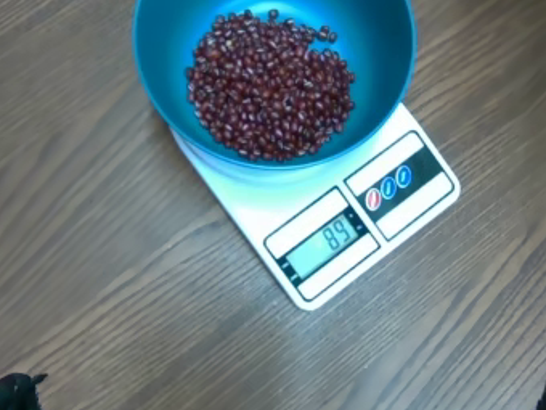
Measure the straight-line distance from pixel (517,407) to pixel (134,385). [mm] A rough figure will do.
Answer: 278 mm
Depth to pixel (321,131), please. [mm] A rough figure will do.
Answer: 358 mm
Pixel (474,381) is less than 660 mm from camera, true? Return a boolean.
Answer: True
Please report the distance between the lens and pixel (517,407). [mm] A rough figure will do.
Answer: 369 mm
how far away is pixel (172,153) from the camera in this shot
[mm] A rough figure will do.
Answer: 401 mm
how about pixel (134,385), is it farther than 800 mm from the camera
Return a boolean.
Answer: False
